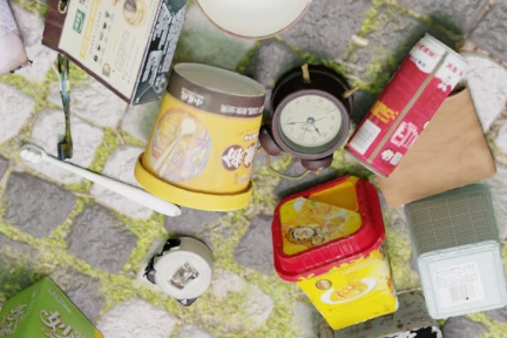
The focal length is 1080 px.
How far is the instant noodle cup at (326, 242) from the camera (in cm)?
110.6
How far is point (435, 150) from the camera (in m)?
1.068
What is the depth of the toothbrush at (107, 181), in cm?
113.3
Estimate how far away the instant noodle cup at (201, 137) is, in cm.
104.4
